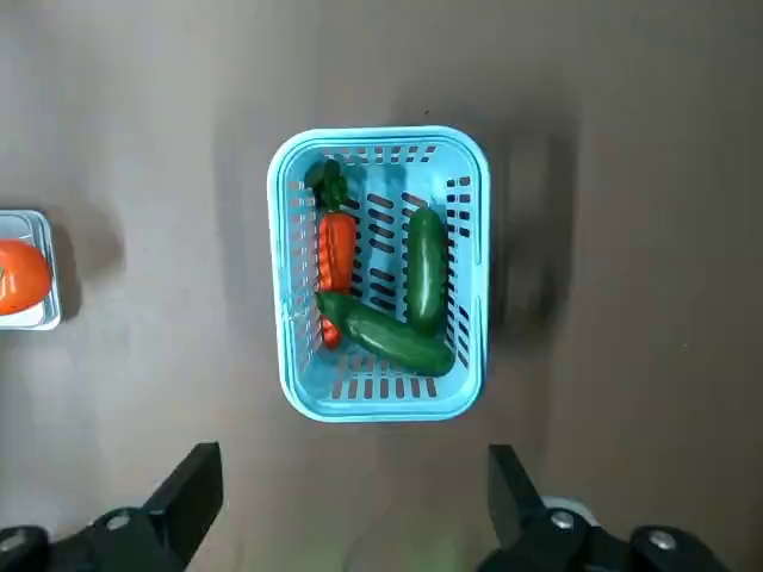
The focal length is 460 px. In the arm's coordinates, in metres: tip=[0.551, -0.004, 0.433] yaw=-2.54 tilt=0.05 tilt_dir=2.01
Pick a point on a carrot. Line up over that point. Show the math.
Carrot: at (337, 225)
Going straight down, the gripper lands at: (380, 273)
Gap right in the image ~ -0.046 m
Gap up in the image ~ 0.062 m
Image right, in the arm's axes = (cos(yaw), sin(yaw)) = (cos(-2.54), sin(-2.54)) = (-0.824, -0.566)
Image up, in the arm's axes = (-sin(yaw), cos(yaw)) = (0.566, -0.824)
Move = gap right * image right + gap up * image up = -0.046 * (-0.824, -0.566) + 0.062 * (0.566, -0.824) = (0.073, -0.025) m
Goal = tip + move = (0.551, -0.004) + (0.073, -0.025) = (0.624, -0.029) m
Length of the move = sqrt(0.073**2 + (-0.025)**2) = 0.077 m
Lined up before the move (within 0.02 m)? 0.077 >= 0.02, so no
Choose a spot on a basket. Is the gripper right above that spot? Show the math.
Basket: at (401, 169)
Going straight down, the gripper lands at: (380, 273)
Gap right in the image ~ 0.027 m
Gap up in the image ~ 0.126 m
Image right, in the arm's axes = (cos(yaw), sin(yaw)) = (cos(-2.54), sin(-2.54)) = (-0.824, -0.566)
Image up, in the arm's axes = (-sin(yaw), cos(yaw)) = (0.566, -0.824)
Move = gap right * image right + gap up * image up = 0.027 * (-0.824, -0.566) + 0.126 * (0.566, -0.824) = (0.049, -0.119) m
Goal = tip + move = (0.551, -0.004) + (0.049, -0.119) = (0.600, -0.123) m
Length of the move = sqrt(0.049**2 + (-0.119)**2) = 0.129 m
Lined up (within 0.02 m)? 0.129 >= 0.02, so no
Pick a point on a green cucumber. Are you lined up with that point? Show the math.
Green cucumber: at (374, 330)
Going straight down, the gripper lands at: (380, 273)
Gap right in the image ~ -0.005 m
Gap up in the image ~ -0.052 m
Image right, in the arm's axes = (cos(yaw), sin(yaw)) = (cos(-2.54), sin(-2.54)) = (-0.824, -0.566)
Image up, in the arm's axes = (-sin(yaw), cos(yaw)) = (0.566, -0.824)
Move = gap right * image right + gap up * image up = -0.005 * (-0.824, -0.566) + (-0.052) * (0.566, -0.824) = (-0.025, 0.046) m
Goal = tip + move = (0.551, -0.004) + (-0.025, 0.046) = (0.526, 0.042) m
Length of the move = sqrt((-0.025)**2 + 0.046**2) = 0.052 m
Lined up (within 0.02 m)? 0.052 >= 0.02, so no
